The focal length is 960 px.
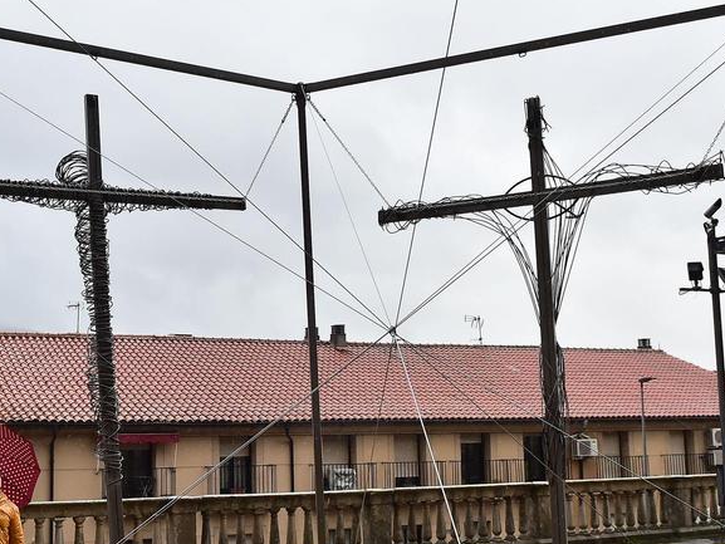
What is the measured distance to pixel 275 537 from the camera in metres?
11.7

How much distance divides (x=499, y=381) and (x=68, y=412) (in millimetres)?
12510

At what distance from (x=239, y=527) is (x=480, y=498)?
361 cm

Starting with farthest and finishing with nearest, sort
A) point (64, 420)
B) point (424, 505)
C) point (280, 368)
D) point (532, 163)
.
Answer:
point (280, 368)
point (64, 420)
point (424, 505)
point (532, 163)

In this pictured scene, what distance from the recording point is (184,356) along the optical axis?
75.9 ft

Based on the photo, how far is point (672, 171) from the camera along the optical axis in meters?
7.98

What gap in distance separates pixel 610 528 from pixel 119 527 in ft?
27.0

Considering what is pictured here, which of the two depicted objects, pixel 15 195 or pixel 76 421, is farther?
pixel 76 421

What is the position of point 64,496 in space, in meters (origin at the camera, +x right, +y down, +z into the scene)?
(-5.83, 4.42, 18.24)

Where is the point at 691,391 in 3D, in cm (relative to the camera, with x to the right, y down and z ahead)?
(916, 339, 2848)

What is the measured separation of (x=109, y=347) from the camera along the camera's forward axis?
887 centimetres

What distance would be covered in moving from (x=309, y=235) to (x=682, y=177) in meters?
3.16

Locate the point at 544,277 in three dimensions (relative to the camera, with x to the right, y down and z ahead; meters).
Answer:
(1.68, 0.05, 9.32)

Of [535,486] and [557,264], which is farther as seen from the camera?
[535,486]

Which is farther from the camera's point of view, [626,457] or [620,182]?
[626,457]

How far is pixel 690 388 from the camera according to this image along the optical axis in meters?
28.7

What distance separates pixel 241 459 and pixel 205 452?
1.04 m

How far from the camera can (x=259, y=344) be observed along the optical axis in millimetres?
25022

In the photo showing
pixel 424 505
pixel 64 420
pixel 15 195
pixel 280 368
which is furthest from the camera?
pixel 280 368

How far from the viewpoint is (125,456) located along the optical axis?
64.0 feet

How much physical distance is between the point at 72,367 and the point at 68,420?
2976mm

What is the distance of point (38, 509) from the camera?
10035 millimetres

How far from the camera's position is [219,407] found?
20.7 m
